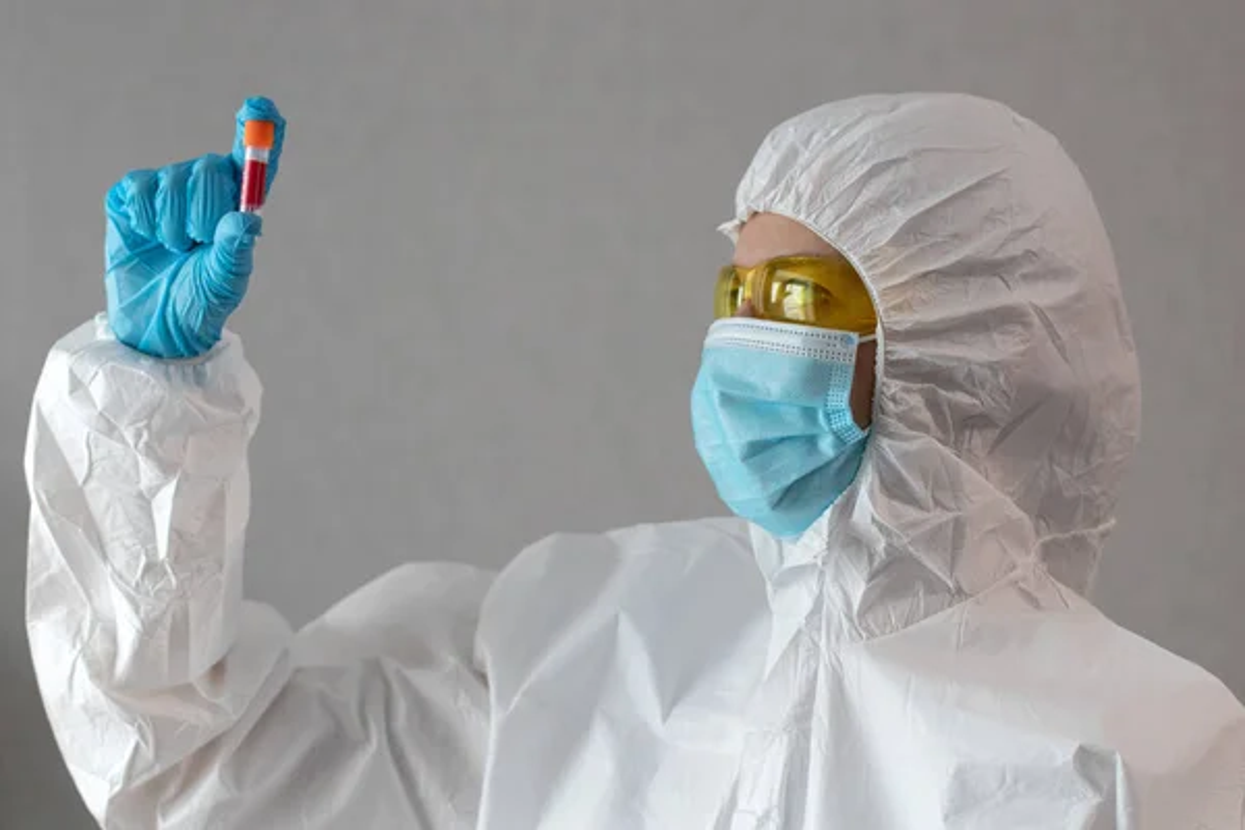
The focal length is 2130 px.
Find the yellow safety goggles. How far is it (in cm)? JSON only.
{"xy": [799, 293], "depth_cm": 123.5}
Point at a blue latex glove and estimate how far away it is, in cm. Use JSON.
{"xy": [181, 247], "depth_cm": 128.8}
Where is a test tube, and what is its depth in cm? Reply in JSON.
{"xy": [256, 164], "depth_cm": 124.3}
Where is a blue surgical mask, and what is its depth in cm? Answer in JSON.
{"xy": [777, 420], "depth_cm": 124.0}
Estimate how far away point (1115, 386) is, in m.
1.271
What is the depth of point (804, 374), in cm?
121.9
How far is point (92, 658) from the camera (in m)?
1.274
